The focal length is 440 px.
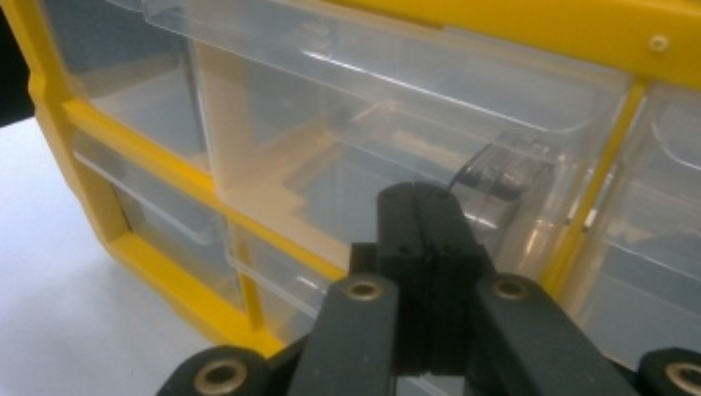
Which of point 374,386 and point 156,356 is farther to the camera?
point 156,356

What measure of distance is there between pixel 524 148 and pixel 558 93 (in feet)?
0.04

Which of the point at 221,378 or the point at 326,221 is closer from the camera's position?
the point at 221,378

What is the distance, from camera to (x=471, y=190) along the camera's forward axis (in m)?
0.09

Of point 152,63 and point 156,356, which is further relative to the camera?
point 156,356

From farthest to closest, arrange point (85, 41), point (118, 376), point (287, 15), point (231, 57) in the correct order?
point (118, 376), point (85, 41), point (231, 57), point (287, 15)

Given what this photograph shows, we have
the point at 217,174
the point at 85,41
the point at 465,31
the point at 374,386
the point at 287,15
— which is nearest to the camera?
the point at 374,386

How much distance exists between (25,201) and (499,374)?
394mm

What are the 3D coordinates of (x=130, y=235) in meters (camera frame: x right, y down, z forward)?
(-0.140, 0.024, 0.286)

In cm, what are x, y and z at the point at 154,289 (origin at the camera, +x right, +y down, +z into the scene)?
(-11.7, 5.5, 27.1)

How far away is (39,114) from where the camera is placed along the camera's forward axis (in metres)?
0.24

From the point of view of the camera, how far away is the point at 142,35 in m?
0.17

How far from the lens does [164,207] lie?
0.675ft

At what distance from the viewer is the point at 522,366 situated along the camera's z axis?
2.27 inches

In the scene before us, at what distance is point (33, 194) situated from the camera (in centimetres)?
35.4

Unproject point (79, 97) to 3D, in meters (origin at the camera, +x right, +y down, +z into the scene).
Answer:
(-0.136, -0.051, 0.226)

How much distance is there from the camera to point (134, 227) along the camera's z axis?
0.28 metres

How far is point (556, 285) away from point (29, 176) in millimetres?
419

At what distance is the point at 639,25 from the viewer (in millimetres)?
64

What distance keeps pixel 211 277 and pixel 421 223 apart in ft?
0.60

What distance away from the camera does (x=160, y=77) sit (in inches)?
6.81

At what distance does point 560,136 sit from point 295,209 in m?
0.11

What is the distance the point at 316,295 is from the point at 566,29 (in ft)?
0.41
